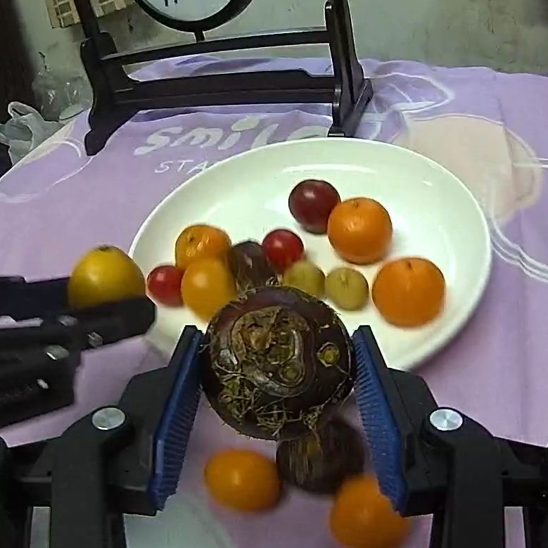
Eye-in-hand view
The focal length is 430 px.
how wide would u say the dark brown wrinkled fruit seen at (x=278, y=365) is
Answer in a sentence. The width across the dark brown wrinkled fruit seen at (x=278, y=365) works out to 38 mm.
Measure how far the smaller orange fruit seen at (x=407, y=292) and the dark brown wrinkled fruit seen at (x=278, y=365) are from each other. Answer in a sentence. The vector from the smaller orange fruit seen at (x=407, y=292) to the dark brown wrinkled fruit seen at (x=278, y=365) has a length of 154 mm.
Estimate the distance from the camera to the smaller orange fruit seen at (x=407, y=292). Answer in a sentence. In camera coordinates, the smaller orange fruit seen at (x=407, y=292) has a depth of 236 mm.
